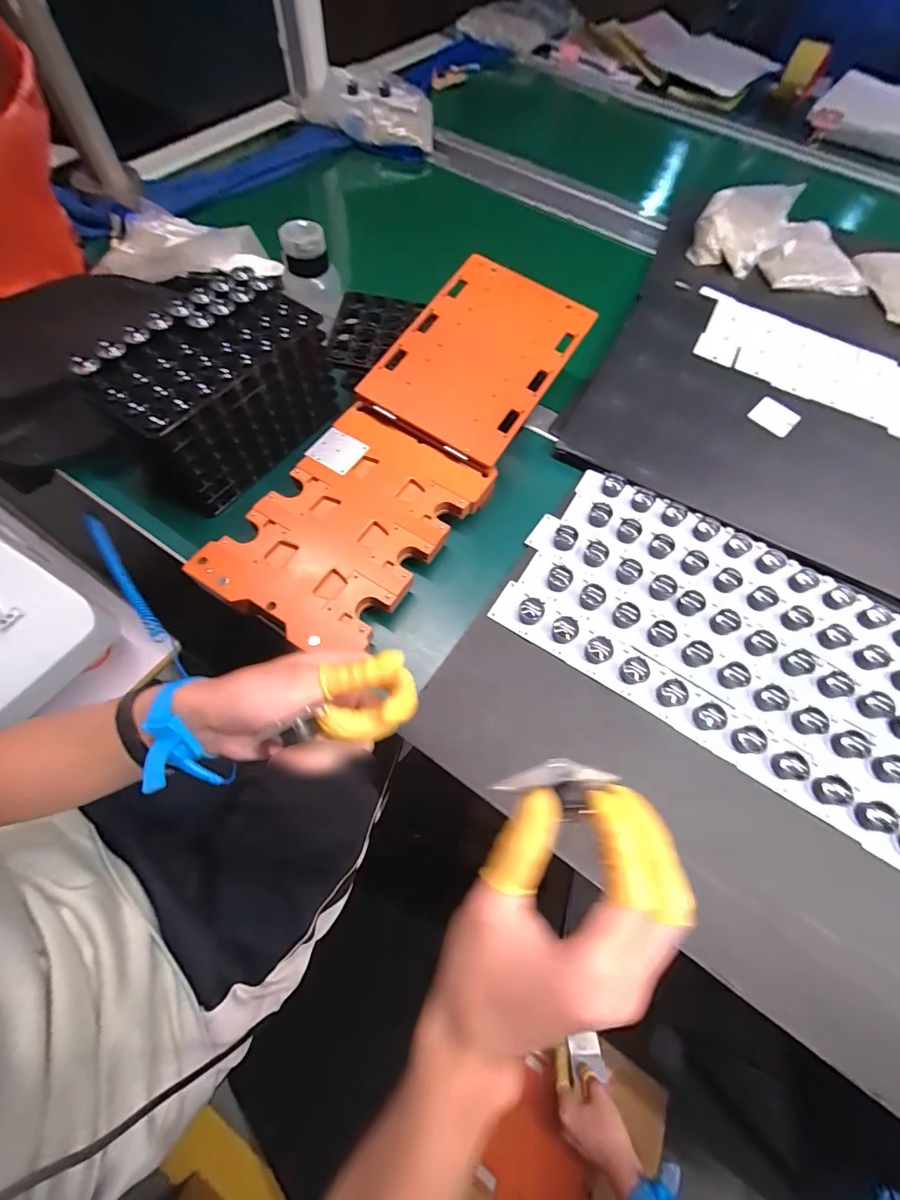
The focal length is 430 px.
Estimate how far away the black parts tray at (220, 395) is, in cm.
40.5
